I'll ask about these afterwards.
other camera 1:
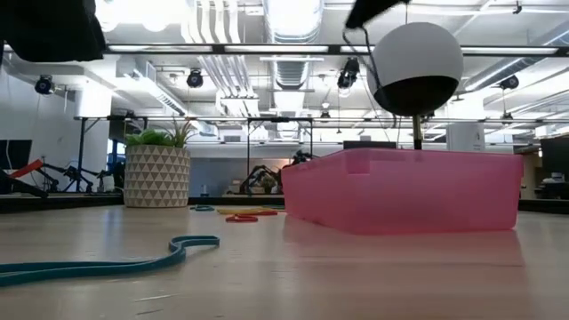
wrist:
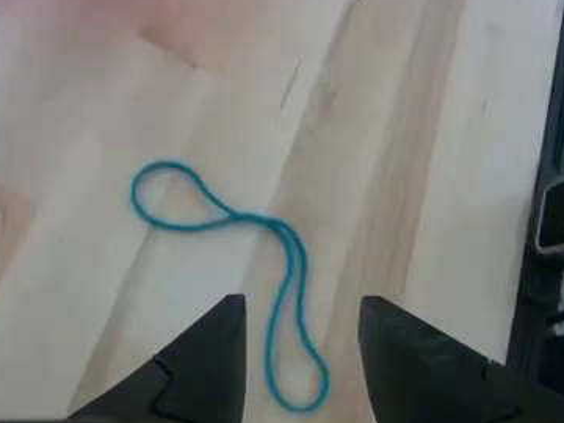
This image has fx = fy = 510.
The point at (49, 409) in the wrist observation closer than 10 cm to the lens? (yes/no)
no
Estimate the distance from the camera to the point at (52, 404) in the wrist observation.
18.3 cm
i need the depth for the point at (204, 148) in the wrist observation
23.1 cm
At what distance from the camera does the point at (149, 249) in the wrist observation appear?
21.1 cm
